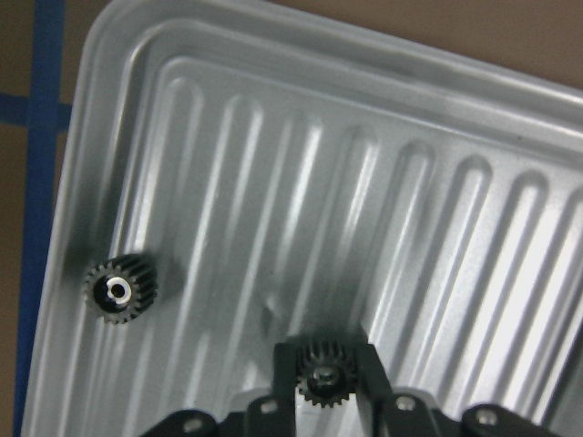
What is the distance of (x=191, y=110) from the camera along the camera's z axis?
0.142 metres

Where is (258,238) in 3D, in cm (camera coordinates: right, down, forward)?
(-1.2, 0.7, 14.9)

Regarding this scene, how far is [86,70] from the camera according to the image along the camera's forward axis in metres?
0.136

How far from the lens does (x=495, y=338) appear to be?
15.4 centimetres

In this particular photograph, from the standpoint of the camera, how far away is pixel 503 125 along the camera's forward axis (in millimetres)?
141

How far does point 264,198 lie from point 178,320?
0.181 ft

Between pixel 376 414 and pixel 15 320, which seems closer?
pixel 376 414

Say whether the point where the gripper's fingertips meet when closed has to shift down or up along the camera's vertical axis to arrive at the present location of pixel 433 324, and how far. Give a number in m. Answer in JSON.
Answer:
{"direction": "up", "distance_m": 0.019}

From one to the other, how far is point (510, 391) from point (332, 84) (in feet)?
0.425

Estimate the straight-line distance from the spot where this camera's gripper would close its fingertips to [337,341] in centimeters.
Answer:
1.6

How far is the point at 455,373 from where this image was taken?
156mm

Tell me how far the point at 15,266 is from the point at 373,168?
13.3 cm

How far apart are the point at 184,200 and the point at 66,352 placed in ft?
0.237

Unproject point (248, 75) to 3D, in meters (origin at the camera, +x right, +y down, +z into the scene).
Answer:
(-0.015, -0.047, 0.140)

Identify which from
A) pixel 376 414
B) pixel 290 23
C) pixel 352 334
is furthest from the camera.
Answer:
pixel 352 334

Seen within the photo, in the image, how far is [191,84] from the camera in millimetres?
140

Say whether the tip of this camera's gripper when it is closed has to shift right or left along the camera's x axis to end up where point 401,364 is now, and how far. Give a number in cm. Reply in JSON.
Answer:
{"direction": "right", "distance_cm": 2.8}

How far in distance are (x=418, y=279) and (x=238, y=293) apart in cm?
6.5

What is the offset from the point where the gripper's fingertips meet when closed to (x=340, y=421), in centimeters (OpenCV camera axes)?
(0.6, 2.0, 0.1)

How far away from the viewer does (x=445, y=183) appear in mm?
145

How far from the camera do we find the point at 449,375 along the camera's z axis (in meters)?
0.157

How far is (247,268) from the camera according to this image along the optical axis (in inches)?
5.94

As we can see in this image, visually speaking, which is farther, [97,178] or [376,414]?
[97,178]

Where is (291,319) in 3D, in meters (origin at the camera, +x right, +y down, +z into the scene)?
(-0.001, 0.037, 0.154)

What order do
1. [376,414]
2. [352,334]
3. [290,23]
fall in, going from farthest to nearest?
[352,334], [290,23], [376,414]

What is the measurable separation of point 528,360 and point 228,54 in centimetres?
15.2
